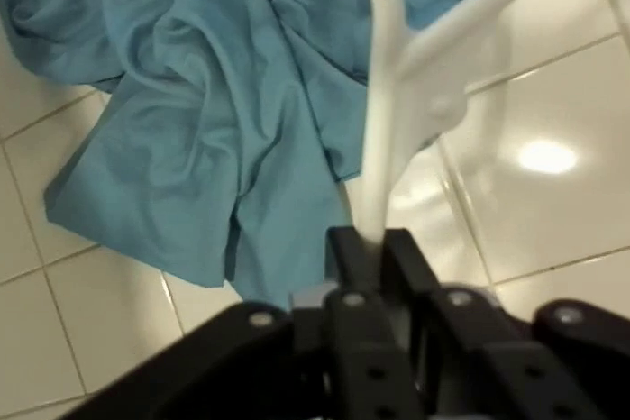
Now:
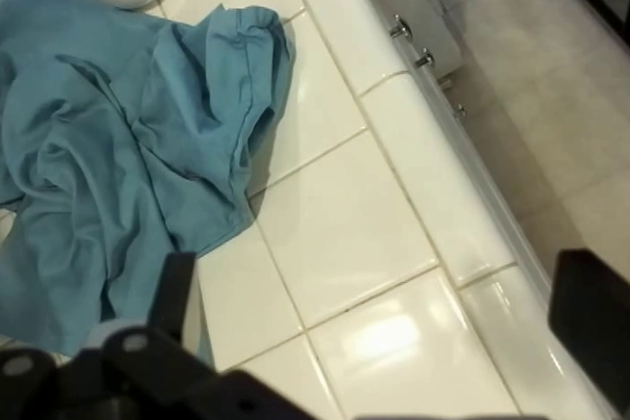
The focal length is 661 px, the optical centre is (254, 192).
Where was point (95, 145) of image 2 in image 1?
[232, 24]
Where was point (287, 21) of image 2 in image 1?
out of view
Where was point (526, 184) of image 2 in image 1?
hidden
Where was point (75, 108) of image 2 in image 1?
out of view
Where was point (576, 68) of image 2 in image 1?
out of view
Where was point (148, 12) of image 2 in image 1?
out of view
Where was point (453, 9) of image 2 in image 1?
out of view
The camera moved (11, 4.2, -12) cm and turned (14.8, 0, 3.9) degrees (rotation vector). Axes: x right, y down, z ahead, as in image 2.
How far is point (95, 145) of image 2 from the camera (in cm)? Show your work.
Same point in image 1: (232, 24)
Lens distortion: small
Corrected for the turn = (232, 24) rotated by (-14.8, 0, -3.9) degrees = (227, 200)
Parallax in x = 227 - 95 = 132 px
Pixels from centre = 227 - 254 = -27 px
Depth = (focal length · move right - pixels from centre · move ahead) / parallax = (661 · 11 - (-27) · (-12)) / 132 = (7271 - 324) / 132 = 6947 / 132 = 52.6 cm
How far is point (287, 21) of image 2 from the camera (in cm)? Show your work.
Same point in image 1: out of view, so can't triangulate
Estimated depth ≈ 52.5 cm
